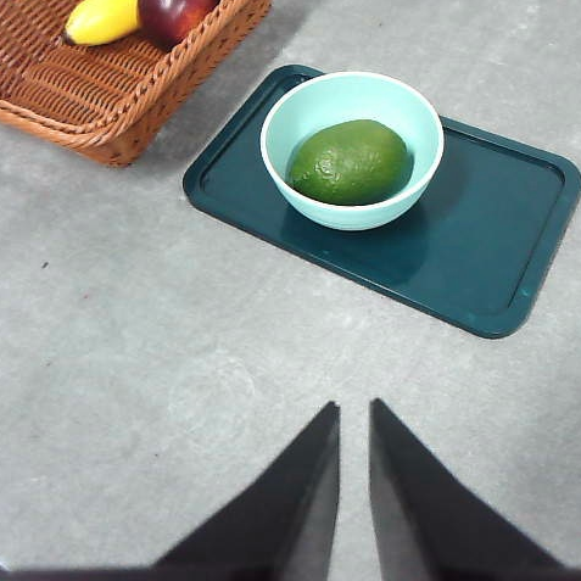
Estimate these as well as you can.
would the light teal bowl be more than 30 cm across no
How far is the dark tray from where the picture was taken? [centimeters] 38.3 cm
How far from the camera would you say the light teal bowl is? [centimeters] 39.1 cm
